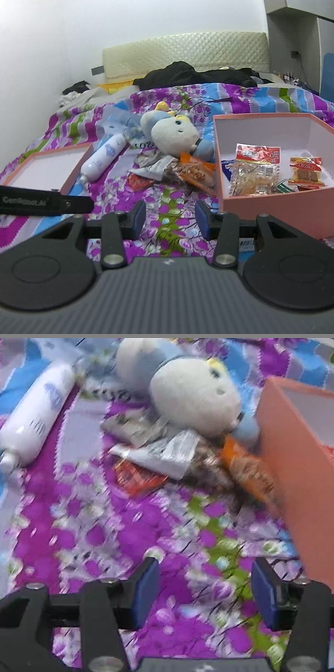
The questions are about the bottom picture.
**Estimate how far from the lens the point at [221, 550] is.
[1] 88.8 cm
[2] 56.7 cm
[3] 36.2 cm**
[3]

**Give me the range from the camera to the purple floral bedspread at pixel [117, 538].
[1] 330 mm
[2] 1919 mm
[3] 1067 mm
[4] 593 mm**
[1]

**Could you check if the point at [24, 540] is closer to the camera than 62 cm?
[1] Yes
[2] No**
[1]

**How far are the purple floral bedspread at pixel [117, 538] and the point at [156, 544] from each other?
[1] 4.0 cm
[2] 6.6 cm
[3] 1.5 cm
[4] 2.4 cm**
[1]

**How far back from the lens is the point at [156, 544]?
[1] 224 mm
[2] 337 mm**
[2]

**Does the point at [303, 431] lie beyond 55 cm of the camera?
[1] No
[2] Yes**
[1]

